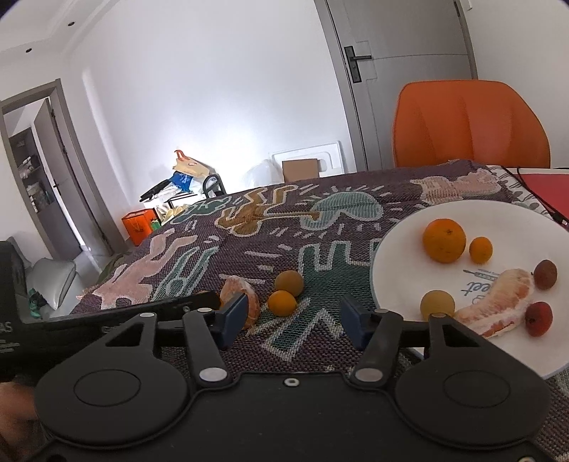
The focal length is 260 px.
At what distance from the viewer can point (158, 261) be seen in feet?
1.303

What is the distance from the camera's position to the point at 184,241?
1.416 feet

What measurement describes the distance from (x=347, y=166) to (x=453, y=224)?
1.551m

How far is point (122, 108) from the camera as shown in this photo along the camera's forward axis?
1802mm

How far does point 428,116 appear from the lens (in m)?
0.583

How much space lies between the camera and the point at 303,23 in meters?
1.231

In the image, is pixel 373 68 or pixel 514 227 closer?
pixel 514 227

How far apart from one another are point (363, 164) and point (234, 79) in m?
1.029

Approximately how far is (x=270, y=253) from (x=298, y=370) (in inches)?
6.51

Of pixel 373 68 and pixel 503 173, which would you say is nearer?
pixel 503 173

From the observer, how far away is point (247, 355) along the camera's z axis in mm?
204

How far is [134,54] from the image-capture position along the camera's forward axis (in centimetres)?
150.6

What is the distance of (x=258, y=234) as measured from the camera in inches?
14.96

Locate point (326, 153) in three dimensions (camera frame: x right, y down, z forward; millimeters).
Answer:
(221, -522, 1650)

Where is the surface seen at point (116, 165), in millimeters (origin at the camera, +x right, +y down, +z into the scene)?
(-1753, -693, 2172)

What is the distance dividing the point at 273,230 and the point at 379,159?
56.27 inches

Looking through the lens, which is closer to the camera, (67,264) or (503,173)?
(503,173)

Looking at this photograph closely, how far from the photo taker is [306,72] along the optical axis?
1.413 metres

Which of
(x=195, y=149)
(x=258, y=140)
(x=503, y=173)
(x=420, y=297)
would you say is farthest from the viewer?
(x=195, y=149)

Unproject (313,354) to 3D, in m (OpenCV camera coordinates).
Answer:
(0.017, 0.092, 0.189)

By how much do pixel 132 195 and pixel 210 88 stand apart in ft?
4.672

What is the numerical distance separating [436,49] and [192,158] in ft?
6.207

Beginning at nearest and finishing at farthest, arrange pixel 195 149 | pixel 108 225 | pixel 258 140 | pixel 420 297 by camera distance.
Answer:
pixel 420 297, pixel 258 140, pixel 195 149, pixel 108 225
